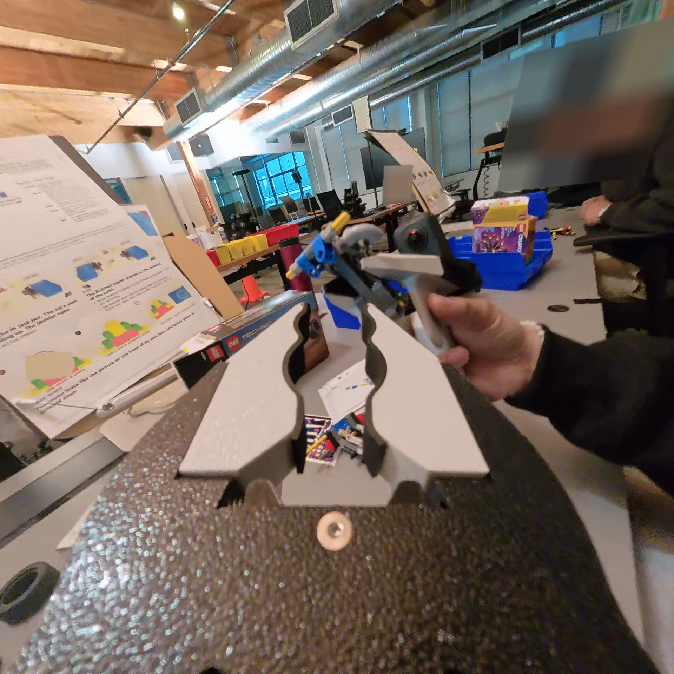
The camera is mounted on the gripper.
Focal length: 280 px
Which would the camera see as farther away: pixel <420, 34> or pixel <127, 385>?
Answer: pixel <420, 34>
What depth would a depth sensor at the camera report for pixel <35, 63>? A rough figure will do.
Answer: ~3.6m
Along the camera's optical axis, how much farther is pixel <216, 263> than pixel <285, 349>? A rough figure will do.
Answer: ~1.8m
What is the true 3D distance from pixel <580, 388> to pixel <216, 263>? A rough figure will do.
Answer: ~2.0m
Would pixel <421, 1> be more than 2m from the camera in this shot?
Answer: yes
